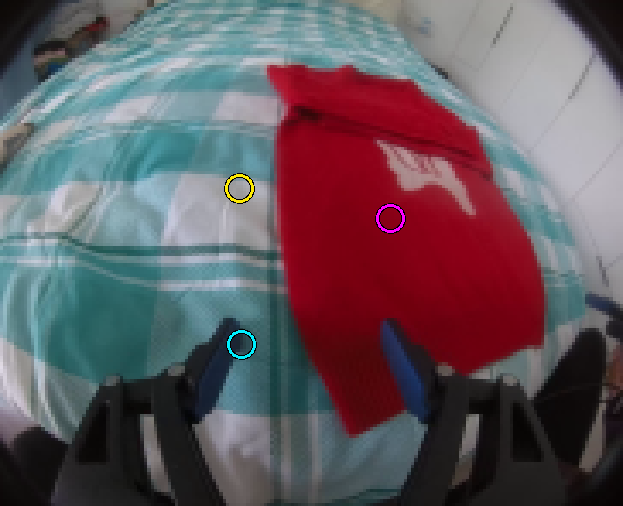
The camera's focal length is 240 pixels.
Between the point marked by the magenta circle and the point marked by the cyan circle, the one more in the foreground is the point marked by the cyan circle.
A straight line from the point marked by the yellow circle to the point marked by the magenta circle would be 12.2 centimetres long.
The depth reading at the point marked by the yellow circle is 17.5 centimetres.
